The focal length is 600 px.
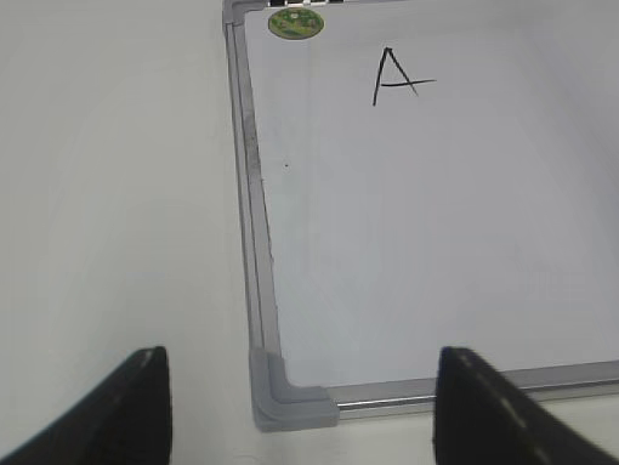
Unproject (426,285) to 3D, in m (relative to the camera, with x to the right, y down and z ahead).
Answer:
(0.078, 0.036, 0.406)

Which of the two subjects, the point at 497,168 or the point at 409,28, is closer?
the point at 497,168

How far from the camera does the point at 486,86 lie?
542 mm

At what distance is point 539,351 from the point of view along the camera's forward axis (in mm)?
378

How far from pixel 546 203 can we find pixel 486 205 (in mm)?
45

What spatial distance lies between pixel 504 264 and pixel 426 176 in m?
0.093

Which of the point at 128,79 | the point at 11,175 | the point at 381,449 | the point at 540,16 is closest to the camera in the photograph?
the point at 381,449

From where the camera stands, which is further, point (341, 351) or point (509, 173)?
point (509, 173)

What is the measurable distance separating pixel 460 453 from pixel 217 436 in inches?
10.12

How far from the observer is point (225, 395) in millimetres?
353

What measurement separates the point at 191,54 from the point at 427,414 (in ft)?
1.284

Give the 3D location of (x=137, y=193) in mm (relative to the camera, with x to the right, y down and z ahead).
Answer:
(-131, -30, 451)

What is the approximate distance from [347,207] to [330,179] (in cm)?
3.1

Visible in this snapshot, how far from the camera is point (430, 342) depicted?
0.378 m

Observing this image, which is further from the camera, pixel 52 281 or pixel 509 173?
pixel 509 173

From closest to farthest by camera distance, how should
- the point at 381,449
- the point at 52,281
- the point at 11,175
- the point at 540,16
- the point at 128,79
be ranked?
the point at 381,449
the point at 52,281
the point at 11,175
the point at 128,79
the point at 540,16

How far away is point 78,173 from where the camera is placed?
1.514 feet

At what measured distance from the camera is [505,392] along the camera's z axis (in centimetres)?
9.8

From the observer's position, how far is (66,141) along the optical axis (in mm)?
483

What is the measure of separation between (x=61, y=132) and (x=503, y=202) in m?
0.357

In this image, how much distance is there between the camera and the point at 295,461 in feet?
1.086

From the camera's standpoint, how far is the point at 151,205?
1.455ft

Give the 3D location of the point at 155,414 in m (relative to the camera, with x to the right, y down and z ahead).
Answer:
(-0.028, 0.033, 0.107)
